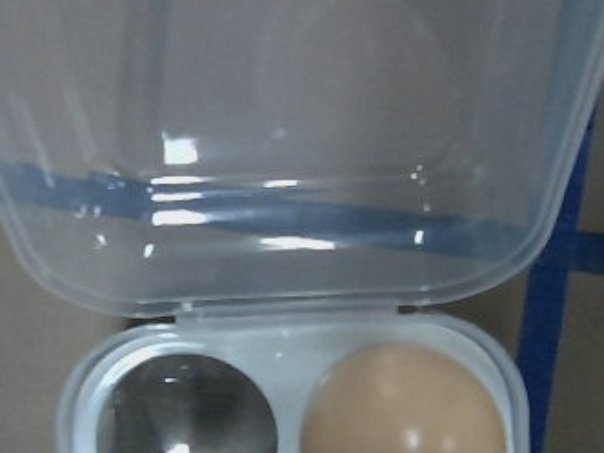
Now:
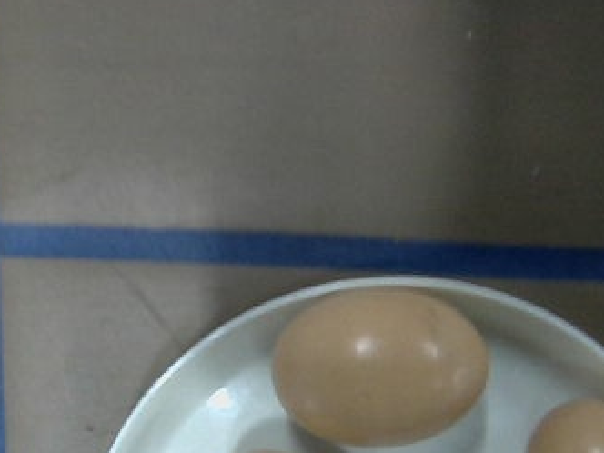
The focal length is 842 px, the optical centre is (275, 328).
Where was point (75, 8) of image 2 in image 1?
out of view
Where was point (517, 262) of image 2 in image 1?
out of view
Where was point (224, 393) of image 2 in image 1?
out of view
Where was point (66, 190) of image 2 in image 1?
out of view
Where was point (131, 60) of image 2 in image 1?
out of view
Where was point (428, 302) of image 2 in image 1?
out of view
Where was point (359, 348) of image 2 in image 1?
out of view
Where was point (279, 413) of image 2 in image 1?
out of view
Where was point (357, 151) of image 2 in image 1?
out of view
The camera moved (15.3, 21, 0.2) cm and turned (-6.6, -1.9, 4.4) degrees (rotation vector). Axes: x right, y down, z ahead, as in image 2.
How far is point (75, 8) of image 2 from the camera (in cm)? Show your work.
Match in image 1: out of view, so can't triangulate
Depth by eye ≈ 23.5 cm
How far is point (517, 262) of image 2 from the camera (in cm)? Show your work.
Match in image 1: out of view, so can't triangulate
Depth by eye ≈ 24.6 cm
